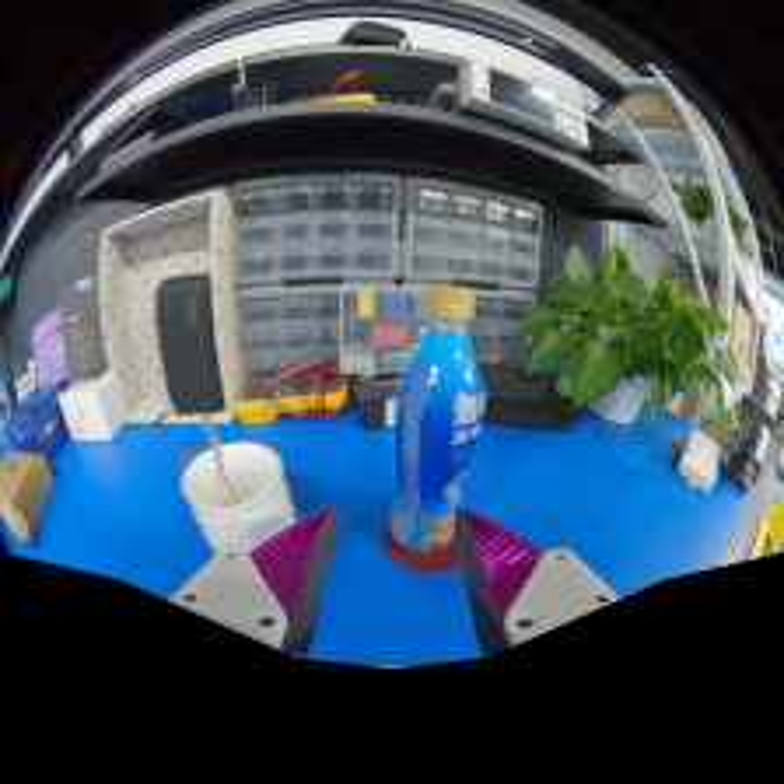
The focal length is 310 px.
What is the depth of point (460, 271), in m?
0.50
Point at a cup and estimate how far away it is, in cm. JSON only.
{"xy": [264, 509], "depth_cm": 18.6}
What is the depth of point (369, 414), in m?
0.43
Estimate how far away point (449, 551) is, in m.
0.25
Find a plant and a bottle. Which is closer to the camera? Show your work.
Plant: at (607, 327), depth ~ 34.8 cm
Bottle: at (442, 390), depth ~ 18.4 cm
Comparison: 18.4 < 34.8
Answer: bottle
